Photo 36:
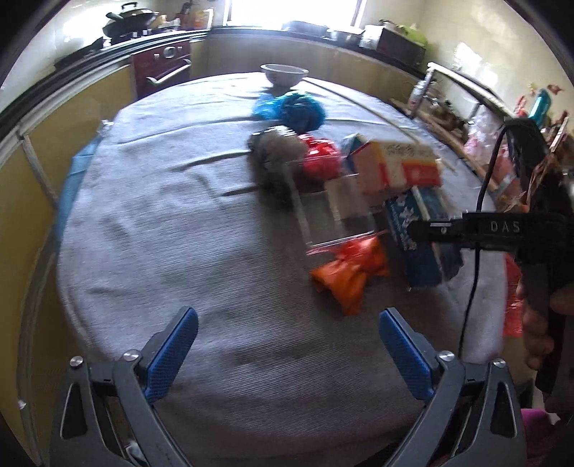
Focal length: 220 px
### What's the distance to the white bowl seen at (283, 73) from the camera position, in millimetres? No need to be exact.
410 mm

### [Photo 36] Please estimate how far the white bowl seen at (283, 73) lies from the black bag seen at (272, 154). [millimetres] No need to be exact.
397 mm

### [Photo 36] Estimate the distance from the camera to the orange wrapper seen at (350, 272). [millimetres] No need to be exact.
163 mm

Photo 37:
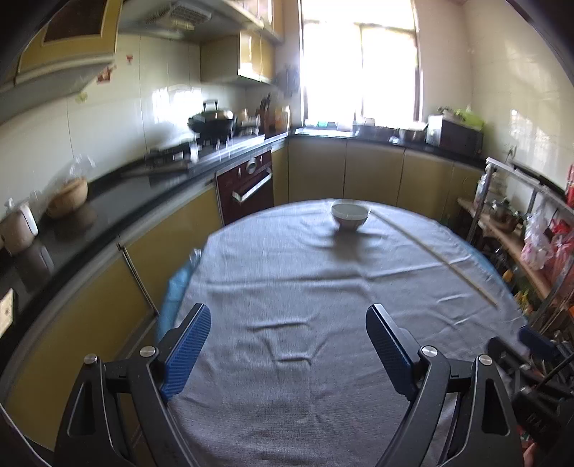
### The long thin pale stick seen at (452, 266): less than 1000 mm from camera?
yes

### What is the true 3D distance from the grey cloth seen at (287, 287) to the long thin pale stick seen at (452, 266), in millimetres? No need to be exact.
440 mm

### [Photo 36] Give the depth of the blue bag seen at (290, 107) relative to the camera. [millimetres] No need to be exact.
274 mm

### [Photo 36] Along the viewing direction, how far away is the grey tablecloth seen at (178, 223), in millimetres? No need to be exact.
190 mm

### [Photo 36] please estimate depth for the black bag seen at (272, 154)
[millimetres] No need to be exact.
191 mm

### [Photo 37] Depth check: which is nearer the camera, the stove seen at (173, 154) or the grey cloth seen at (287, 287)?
the grey cloth

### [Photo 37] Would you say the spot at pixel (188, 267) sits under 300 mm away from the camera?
no

